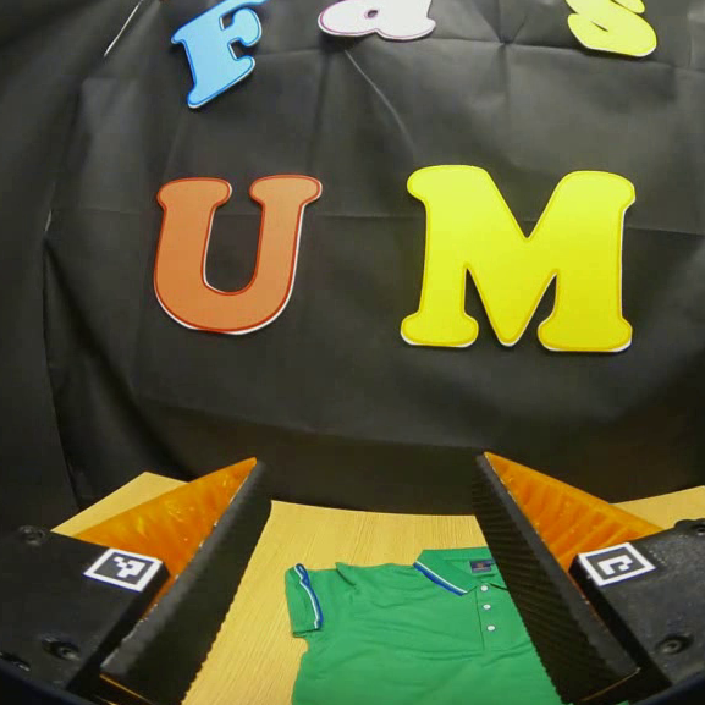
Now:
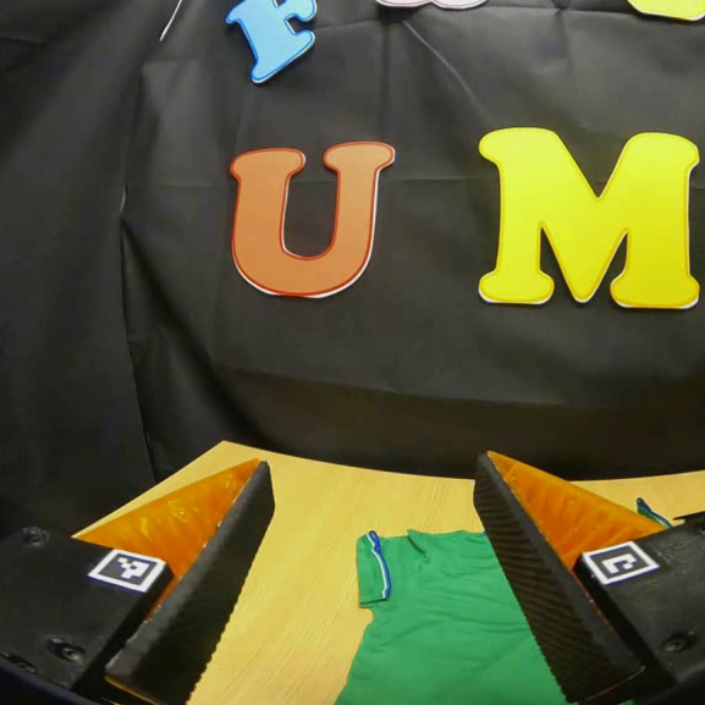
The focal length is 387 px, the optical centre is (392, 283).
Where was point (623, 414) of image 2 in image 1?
[553, 453]
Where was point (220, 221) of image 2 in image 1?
[143, 250]
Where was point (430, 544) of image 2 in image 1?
[359, 577]
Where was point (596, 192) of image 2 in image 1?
[526, 232]
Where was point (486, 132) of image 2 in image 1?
[415, 169]
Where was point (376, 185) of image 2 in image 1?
[301, 220]
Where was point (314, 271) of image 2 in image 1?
[235, 307]
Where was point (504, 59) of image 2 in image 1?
[441, 94]
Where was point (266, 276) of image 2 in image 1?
[187, 310]
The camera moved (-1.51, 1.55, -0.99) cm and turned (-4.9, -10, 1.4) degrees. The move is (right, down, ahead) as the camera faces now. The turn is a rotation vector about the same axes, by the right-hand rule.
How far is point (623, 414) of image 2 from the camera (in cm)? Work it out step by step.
Same point in image 1: (553, 453)
Lens distortion: too large to triangulate
Estimated depth ≈ 43.5 cm
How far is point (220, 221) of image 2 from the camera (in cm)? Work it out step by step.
Same point in image 1: (143, 250)
Lens distortion: too large to triangulate
Estimated depth ≈ 52.1 cm
